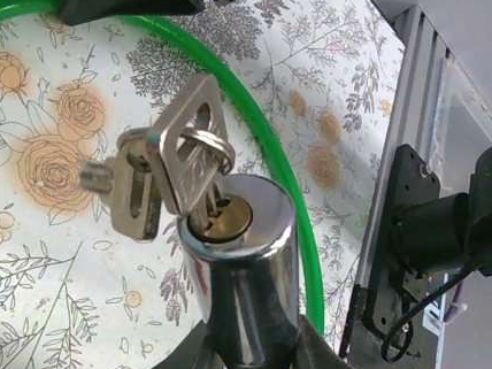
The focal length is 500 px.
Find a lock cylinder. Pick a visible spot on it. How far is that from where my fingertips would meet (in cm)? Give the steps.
Where the fingertips would meet: pixel (257, 320), depth ≈ 14.9 cm
Lock cylinder: pixel (239, 250), depth ≈ 9.3 cm
Forward = object depth − fingertip depth = 9.3 − 14.9 = -5.6 cm
Right of the fingertips ≈ -0.3 cm
Down from the fingertips ≈ -2.0 cm
Distance = √(forward² + right² + down²) = √((-5.6)² + (-0.3)² + (-2.0)²) = 6.0 cm
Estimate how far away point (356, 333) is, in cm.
39.4
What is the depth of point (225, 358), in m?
0.12
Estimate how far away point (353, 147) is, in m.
0.44
